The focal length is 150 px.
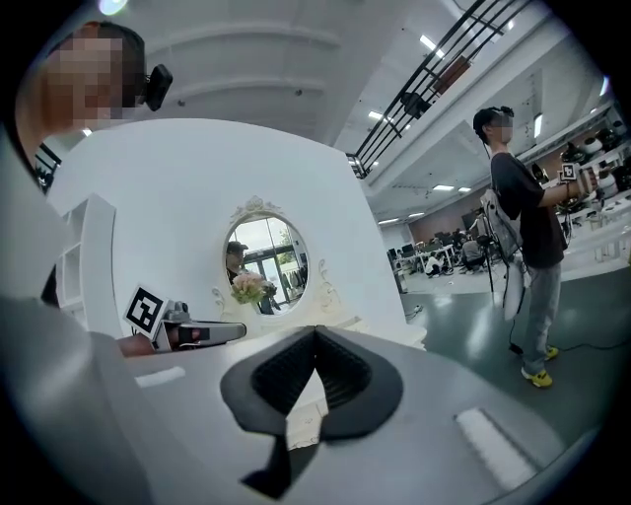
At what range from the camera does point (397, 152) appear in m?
2.196

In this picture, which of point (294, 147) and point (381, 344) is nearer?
point (381, 344)

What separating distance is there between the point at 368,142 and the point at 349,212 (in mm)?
3308

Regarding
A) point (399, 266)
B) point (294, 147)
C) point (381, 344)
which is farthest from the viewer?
point (399, 266)

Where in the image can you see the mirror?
(261,261)

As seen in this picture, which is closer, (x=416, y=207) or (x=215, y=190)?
(x=215, y=190)

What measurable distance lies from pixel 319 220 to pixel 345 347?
2.864 feet

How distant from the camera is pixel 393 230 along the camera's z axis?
220.33 inches

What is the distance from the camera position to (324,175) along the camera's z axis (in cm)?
102.8

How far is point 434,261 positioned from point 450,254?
769 mm

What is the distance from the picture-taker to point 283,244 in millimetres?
852

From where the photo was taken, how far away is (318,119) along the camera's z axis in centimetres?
355.4

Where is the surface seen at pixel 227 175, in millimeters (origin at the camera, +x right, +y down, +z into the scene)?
(-542, -473, 786)

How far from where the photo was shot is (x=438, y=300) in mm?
2333

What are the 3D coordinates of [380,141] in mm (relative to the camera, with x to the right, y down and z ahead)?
(1510, -2553, 2837)

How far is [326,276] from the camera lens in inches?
32.99

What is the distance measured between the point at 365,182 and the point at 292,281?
3.191 m

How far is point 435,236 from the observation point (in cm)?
458.6
